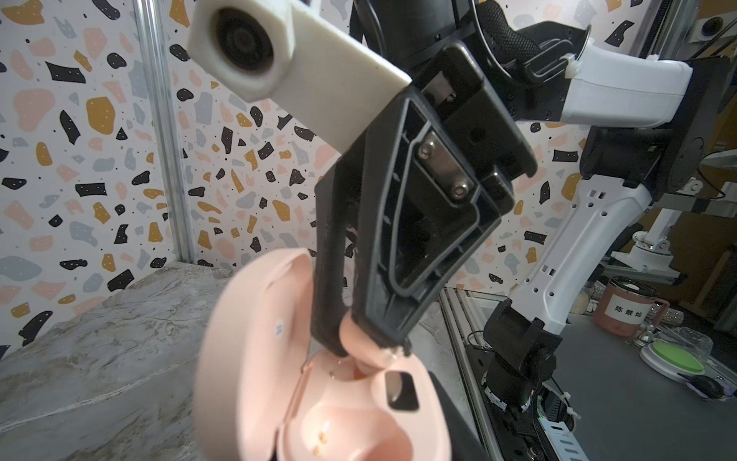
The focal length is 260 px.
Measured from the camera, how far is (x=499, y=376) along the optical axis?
39.1 cm

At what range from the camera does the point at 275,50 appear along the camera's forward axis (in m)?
0.096

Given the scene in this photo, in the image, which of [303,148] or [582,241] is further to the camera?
[303,148]

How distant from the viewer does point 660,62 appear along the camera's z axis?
0.817ft

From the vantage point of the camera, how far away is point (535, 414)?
14.31 inches

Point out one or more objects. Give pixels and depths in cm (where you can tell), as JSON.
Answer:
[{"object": "open pink case", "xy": [359, 427], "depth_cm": 6.2}, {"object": "gold contacts", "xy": [317, 452]}, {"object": "hinged lid", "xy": [247, 339]}, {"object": "socket", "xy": [346, 375]}]

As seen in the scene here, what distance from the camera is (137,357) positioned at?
0.411 m

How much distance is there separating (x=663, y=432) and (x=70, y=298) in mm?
1038

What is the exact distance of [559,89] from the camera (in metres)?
0.192

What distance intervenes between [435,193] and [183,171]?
30.49 inches

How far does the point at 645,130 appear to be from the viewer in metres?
0.287

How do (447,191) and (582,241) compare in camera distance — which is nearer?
(447,191)

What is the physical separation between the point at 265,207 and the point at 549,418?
717 millimetres

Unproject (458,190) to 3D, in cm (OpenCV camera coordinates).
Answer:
(4.0, -2.1, 10.8)

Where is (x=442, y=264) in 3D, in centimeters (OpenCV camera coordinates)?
(3.0, 0.7, 9.8)

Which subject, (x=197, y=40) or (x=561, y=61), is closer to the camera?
(x=197, y=40)

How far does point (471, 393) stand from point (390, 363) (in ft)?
1.420

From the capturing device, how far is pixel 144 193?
23.85 inches
